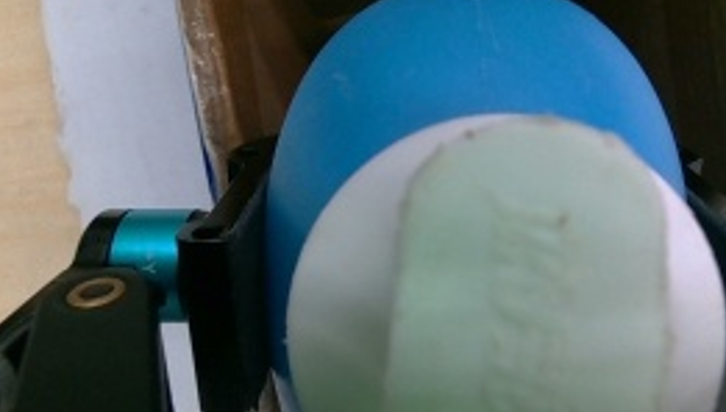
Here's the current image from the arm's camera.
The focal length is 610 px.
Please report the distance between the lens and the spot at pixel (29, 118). 30.8 cm
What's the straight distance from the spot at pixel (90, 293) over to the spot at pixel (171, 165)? 22.8 cm
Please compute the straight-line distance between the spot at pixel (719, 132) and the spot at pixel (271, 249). 8.2 cm
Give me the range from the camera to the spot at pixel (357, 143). 7.8 cm
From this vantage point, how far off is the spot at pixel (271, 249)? 8.7 cm
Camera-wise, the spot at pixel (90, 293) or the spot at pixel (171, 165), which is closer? The spot at pixel (90, 293)
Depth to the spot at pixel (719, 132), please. 10.5 cm
